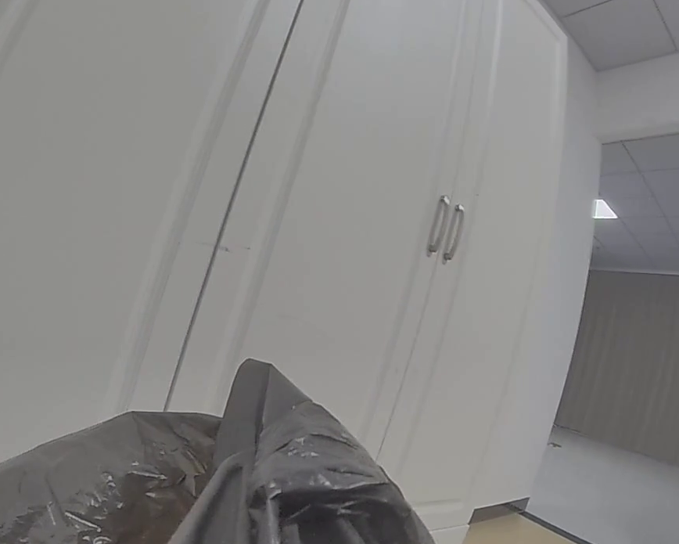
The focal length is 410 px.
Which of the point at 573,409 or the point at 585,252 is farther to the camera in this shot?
the point at 573,409

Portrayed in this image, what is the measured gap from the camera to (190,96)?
18.12 inches

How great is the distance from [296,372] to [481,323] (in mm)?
436

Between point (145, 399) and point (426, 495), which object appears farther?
point (426, 495)

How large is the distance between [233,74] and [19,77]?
0.889ft

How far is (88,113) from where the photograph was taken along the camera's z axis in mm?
390

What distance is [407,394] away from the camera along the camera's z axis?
72.7 centimetres

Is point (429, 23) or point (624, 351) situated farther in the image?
point (624, 351)

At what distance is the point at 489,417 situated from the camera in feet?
2.92

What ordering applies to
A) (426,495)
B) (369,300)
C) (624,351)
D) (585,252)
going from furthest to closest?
(624,351)
(585,252)
(426,495)
(369,300)

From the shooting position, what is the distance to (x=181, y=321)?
47.9cm

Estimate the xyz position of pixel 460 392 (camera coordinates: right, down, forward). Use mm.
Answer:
(251, 245, 817)

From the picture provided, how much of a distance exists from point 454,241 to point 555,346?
1807mm

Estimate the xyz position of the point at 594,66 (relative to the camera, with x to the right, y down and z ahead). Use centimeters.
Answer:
(177.9, -133.6, 237.7)

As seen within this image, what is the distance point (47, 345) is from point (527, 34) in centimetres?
118.0

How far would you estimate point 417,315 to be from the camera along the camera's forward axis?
2.363 ft

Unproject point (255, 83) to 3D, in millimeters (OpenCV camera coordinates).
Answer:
(-109, -257, 509)

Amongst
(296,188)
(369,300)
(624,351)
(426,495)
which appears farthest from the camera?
(624,351)

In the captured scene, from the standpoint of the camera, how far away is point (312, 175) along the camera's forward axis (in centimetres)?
57.2

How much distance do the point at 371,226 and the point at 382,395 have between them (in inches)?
11.30

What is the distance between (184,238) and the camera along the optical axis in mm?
473

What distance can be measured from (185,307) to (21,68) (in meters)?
0.35

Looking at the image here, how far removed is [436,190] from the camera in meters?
0.72
